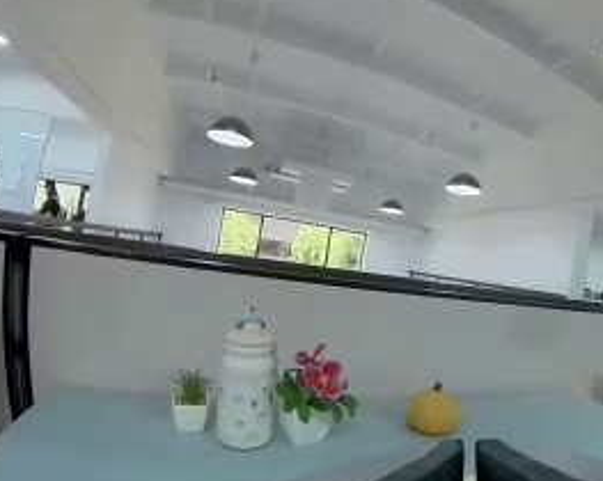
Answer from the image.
measured distance the spot at pixel (x=177, y=360) to the little white pot at (x=193, y=397) - 130 mm
estimated depth of the orange fruit - 521 mm
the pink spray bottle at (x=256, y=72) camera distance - Not visible
can see the taller white lidded jar - Yes
